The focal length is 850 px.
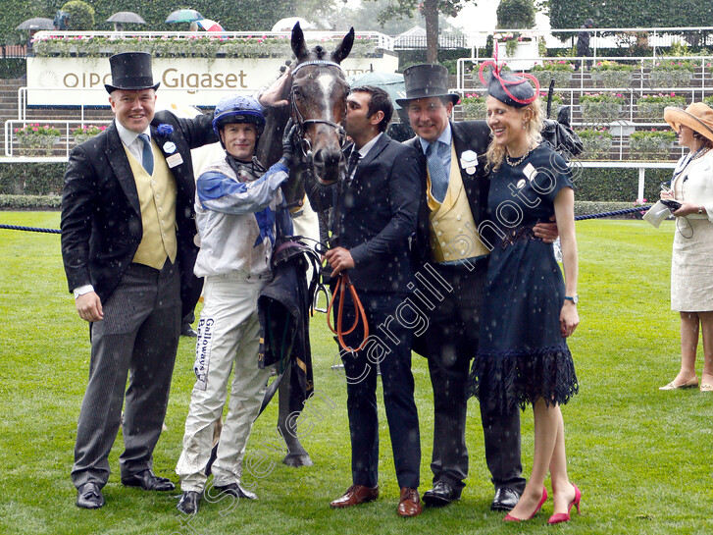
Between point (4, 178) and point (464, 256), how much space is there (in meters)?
20.3

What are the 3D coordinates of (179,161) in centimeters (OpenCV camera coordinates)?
(-86, -52, 413)

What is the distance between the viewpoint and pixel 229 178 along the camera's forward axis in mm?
3763

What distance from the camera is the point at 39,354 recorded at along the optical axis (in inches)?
279

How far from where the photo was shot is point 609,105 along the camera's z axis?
21.5m

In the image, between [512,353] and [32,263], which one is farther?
[32,263]

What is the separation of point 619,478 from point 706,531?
71 cm

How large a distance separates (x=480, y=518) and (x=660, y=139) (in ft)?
59.9

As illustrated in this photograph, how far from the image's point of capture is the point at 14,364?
22.2ft

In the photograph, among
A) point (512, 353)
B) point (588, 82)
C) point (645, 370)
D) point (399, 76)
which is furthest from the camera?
point (588, 82)

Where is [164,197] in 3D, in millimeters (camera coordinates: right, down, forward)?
(-926, -336, 4086)

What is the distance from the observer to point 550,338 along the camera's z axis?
3.57 m

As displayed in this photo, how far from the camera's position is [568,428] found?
17.1 ft

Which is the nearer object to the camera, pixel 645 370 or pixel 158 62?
pixel 645 370

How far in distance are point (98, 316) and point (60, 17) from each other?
91.3ft

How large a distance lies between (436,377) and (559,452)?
645 millimetres

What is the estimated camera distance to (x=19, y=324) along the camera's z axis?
8191mm

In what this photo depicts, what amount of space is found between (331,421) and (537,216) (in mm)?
2439

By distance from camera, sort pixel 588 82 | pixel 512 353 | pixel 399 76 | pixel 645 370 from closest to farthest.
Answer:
pixel 512 353 → pixel 645 370 → pixel 399 76 → pixel 588 82

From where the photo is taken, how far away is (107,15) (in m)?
32.8

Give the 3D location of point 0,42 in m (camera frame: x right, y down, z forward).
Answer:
(-13.57, -8.56, 32.26)

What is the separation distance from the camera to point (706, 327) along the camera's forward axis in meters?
5.99

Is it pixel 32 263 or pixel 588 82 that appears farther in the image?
pixel 588 82
